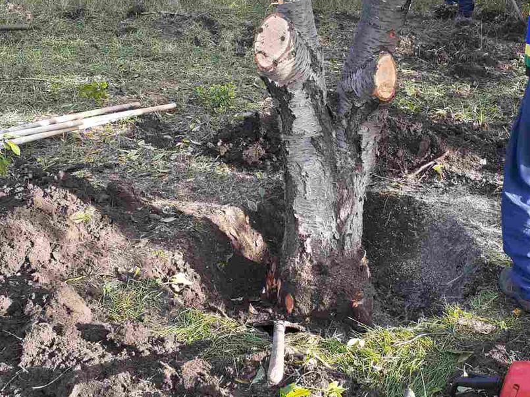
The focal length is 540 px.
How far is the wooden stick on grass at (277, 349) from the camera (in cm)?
209.6
